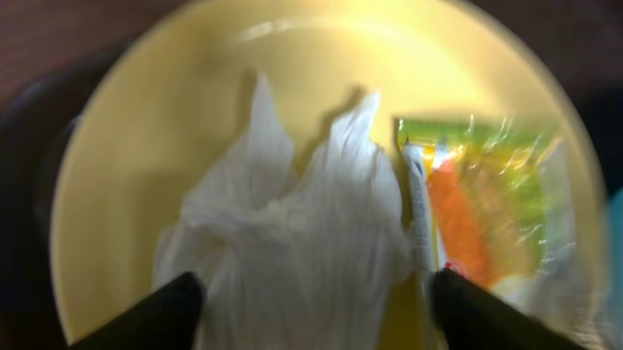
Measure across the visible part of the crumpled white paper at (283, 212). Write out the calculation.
Real span ≈ 7.6 cm
Opposite edges: (181, 212), (401, 212)
Span in pixels = 401 − 181 = 220 px
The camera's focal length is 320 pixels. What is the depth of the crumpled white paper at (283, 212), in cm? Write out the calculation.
Distance from the camera = focal length × real span / span in pixels = 320 × 7.6 / 220 = 11.1 cm
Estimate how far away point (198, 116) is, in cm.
12.9
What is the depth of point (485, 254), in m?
0.113
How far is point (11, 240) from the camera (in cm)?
11.5
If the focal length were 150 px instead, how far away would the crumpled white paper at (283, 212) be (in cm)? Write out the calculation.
Distance from the camera = focal length × real span / span in pixels = 150 × 7.6 / 220 = 5.2 cm
